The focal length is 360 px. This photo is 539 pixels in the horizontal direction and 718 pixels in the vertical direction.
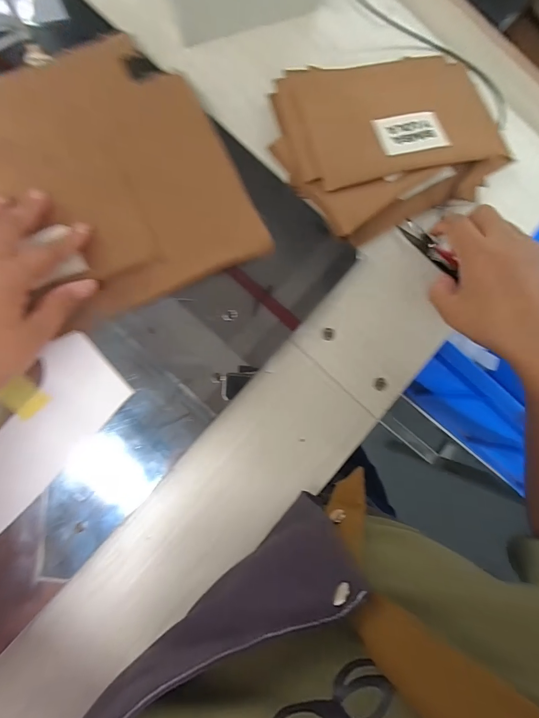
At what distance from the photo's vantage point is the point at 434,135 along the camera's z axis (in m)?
0.32

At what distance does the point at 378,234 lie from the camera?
0.34 meters

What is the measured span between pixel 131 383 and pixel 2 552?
164 mm

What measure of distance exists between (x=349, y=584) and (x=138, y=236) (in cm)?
29.3

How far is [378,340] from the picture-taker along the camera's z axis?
1.092 ft

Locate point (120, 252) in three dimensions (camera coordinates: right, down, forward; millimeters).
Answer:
(-124, -89, 296)

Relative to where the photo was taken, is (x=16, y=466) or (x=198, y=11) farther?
(x=198, y=11)

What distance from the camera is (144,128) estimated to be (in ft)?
1.03

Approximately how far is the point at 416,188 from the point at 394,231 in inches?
1.61

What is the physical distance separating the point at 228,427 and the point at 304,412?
0.07 m

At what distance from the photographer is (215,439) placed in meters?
0.31

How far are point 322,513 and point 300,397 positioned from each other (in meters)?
0.10

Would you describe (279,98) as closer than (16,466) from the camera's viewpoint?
No

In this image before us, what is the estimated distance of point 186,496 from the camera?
0.30m

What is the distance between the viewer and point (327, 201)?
31.5 cm

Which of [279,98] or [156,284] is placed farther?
[279,98]

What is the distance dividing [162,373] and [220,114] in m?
0.25

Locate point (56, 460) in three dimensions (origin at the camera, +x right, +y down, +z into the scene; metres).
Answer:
(-0.172, 0.082, 0.287)

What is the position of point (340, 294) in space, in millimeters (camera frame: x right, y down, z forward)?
(67, -61, 333)

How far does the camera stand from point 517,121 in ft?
1.29

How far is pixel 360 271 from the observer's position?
1.099 ft
